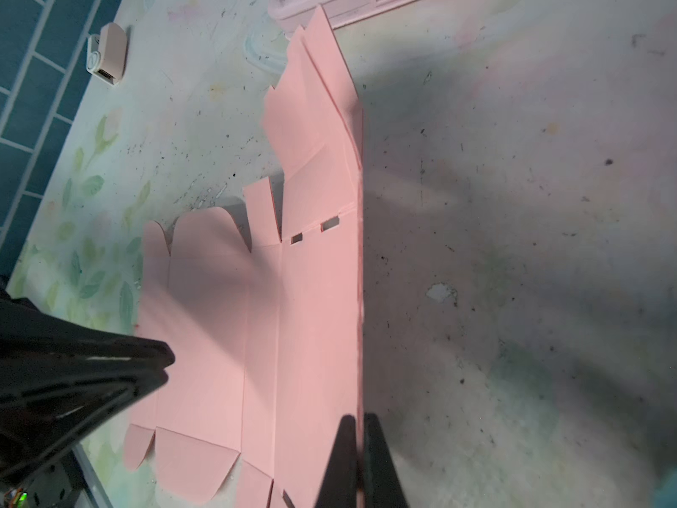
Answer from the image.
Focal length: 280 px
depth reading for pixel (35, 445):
13.6 centimeters
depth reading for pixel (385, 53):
21.7 centimeters
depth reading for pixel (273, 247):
21.0 centimeters
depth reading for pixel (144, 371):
13.7 centimeters
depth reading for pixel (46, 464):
13.6 centimeters
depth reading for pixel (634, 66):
14.4 centimeters
